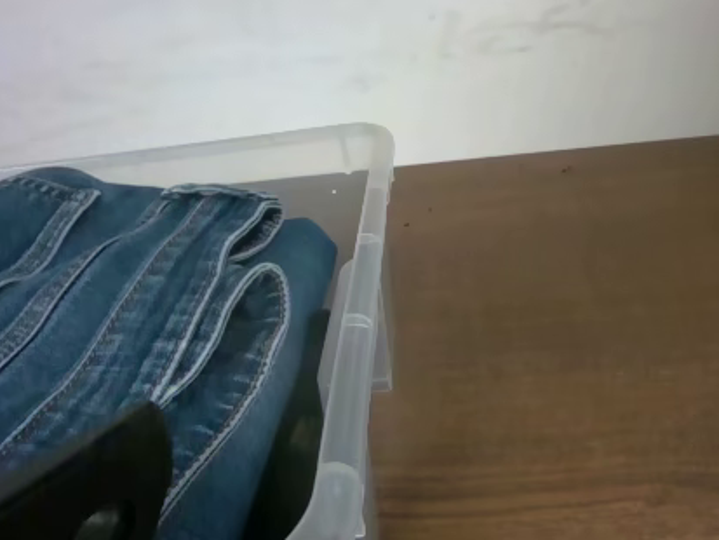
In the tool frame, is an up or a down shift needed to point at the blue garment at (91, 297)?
Down

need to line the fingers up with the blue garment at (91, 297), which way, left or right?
Left

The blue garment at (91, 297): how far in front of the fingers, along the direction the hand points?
Approximately 5.3 in

